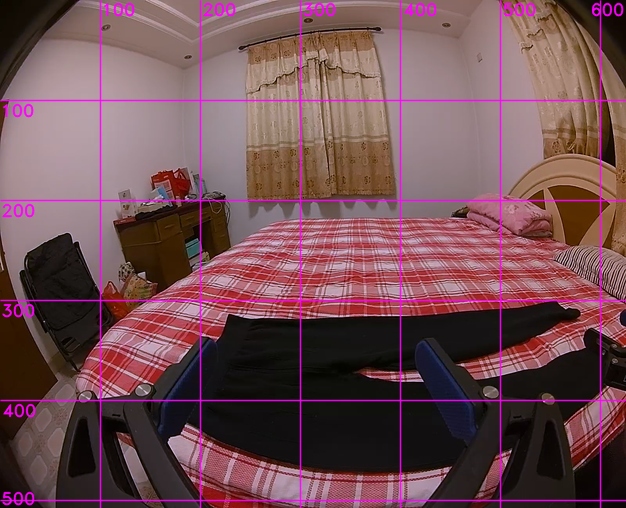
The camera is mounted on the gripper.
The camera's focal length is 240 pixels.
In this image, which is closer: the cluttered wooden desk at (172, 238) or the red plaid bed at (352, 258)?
The red plaid bed

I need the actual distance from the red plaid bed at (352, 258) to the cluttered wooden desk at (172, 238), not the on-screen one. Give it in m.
1.65 m

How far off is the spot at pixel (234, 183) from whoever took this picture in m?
2.54 m

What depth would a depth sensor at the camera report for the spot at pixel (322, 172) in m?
2.24 m

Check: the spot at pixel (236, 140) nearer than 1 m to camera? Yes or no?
No

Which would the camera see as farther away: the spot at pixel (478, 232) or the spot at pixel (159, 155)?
The spot at pixel (159, 155)

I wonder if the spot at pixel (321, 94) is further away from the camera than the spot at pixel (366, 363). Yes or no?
Yes

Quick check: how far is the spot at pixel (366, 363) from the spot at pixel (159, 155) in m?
2.85 m

